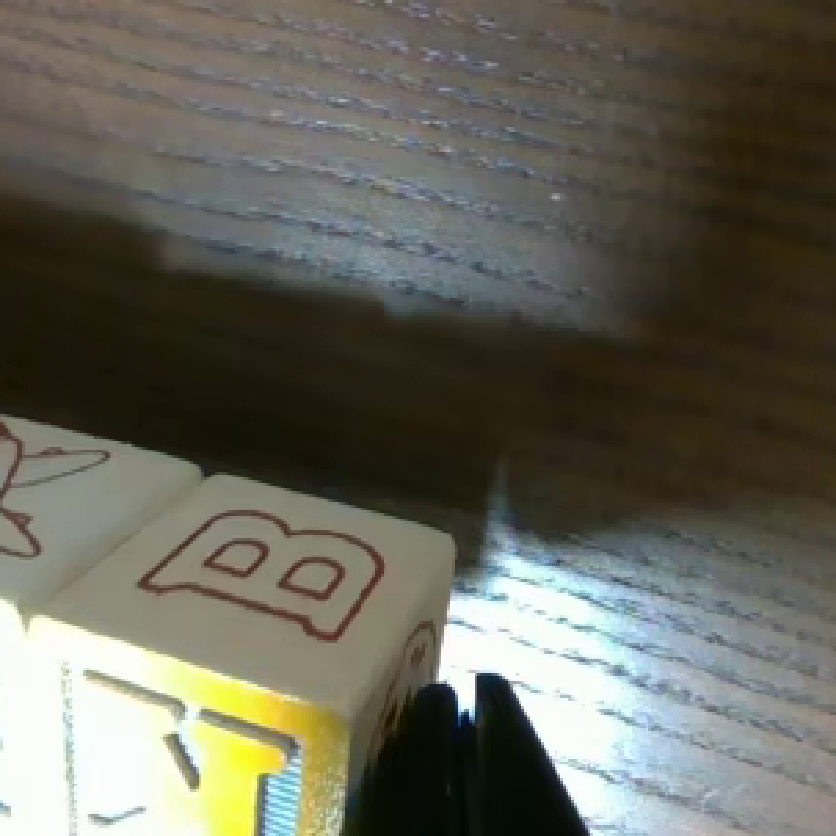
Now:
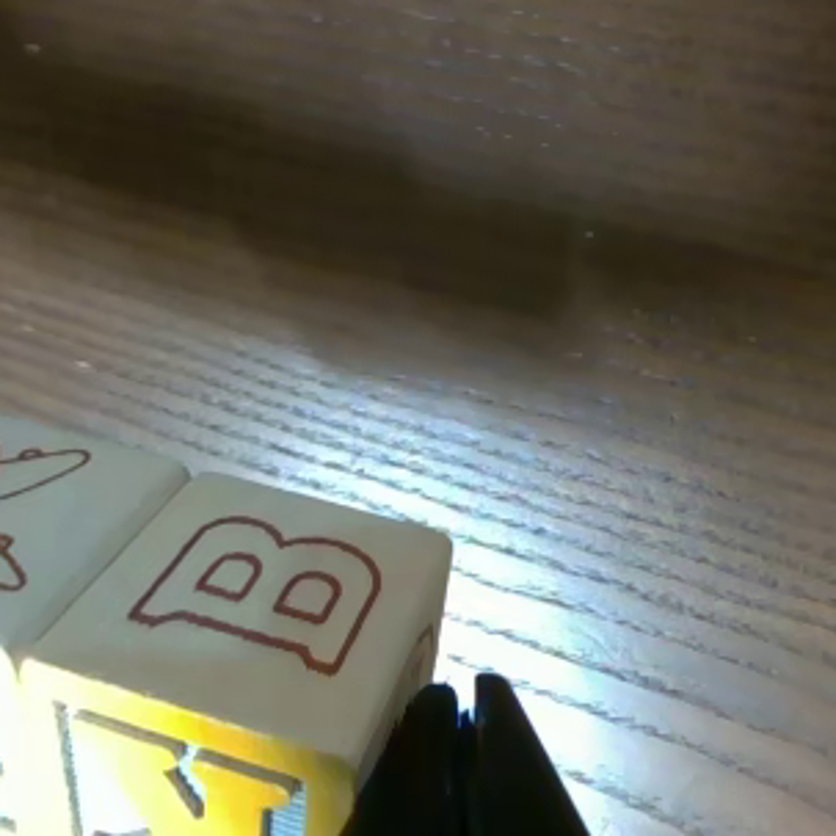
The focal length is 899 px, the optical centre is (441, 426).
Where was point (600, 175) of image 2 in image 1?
[572, 114]
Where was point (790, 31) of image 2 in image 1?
out of view
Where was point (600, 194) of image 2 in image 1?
[572, 142]
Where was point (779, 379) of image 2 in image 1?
[827, 404]
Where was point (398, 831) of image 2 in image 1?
on the gripper
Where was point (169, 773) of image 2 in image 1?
on the gripper
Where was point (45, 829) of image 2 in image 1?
on the gripper
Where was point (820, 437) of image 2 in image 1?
out of view
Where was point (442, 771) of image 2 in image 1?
on the gripper
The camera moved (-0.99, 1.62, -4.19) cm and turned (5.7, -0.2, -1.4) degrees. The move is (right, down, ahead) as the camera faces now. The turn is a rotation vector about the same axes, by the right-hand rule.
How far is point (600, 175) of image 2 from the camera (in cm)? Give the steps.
Same point in image 1: (572, 114)
Lens distortion: small
Corrected for the turn = (572, 114) rotated by (-5.7, 0.2, 1.4) degrees = (578, 214)
Parallax in y = 214 - 175 = 39 px
Pixels from centre = 214 - 426 = -212 px
Depth = (focal length × move down - pixels from centre × move ahead) / parallax = (899 × 1.62 - (-212) × (-4.19)) / 39 = (1456.38 - 888.28) / 39 = 568.1 / 39 = 14.6 cm
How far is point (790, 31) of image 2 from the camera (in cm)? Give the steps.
Same point in image 1: out of view, so can't triangulate
Estimated depth ≈ 13.3 cm
